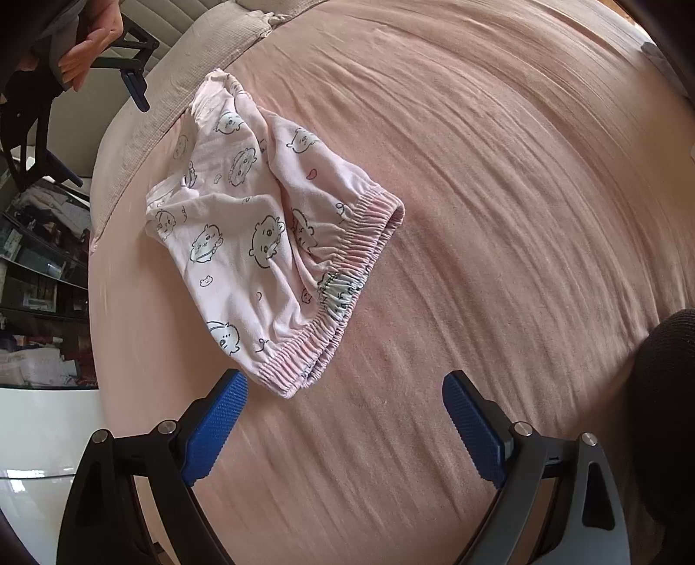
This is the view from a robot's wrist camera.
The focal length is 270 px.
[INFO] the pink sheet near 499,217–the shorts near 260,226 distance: 0.17 m
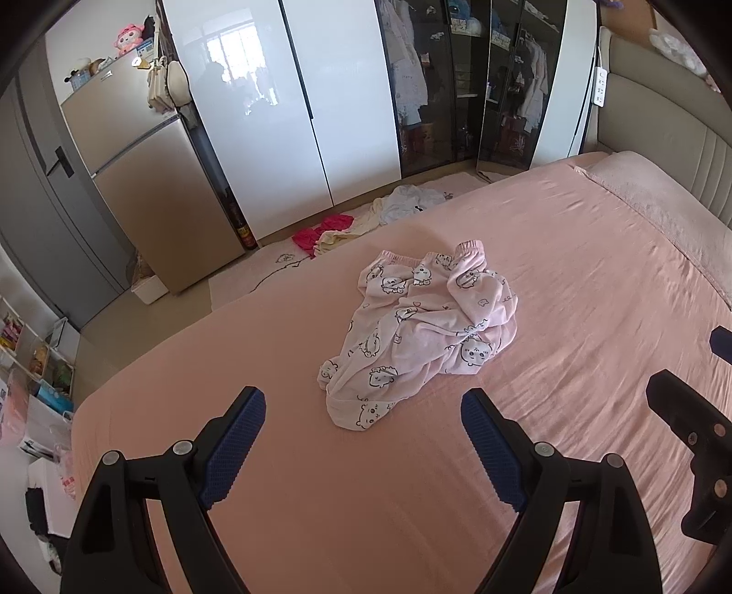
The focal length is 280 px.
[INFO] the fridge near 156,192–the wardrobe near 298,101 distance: 0.73 m
